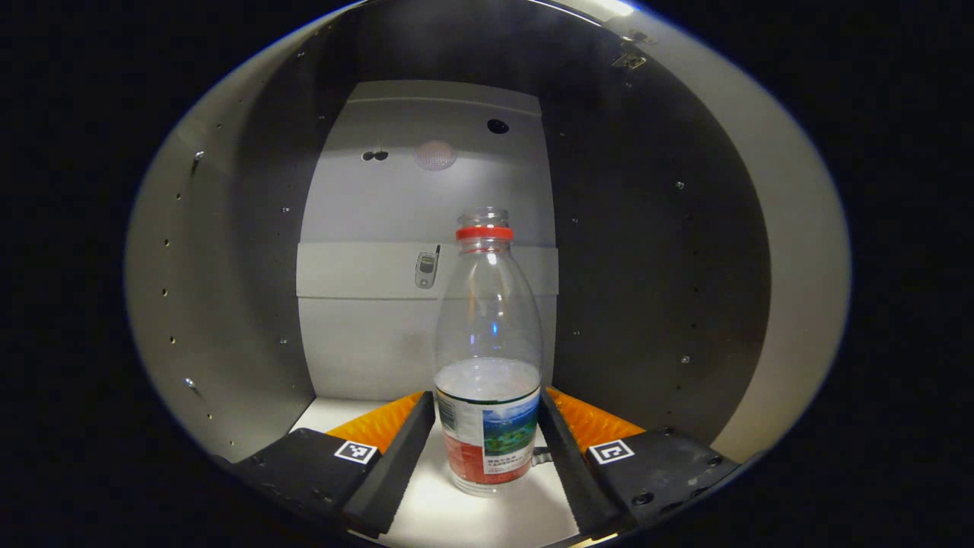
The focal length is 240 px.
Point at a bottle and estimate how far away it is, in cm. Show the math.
Pixel: (488, 324)
Endpoints: (435, 349), (542, 354)
Size in pixels = √((542 − 435)² + (354 − 349)²) = 107 px
True size ≈ 5.7 cm
Distance from the camera = focal length × true size ÷ size in pixels = 240 × 5.7 ÷ 107 = 12.8 cm
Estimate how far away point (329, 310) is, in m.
0.251
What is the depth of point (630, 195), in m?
0.189
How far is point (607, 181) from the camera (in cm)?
21.7
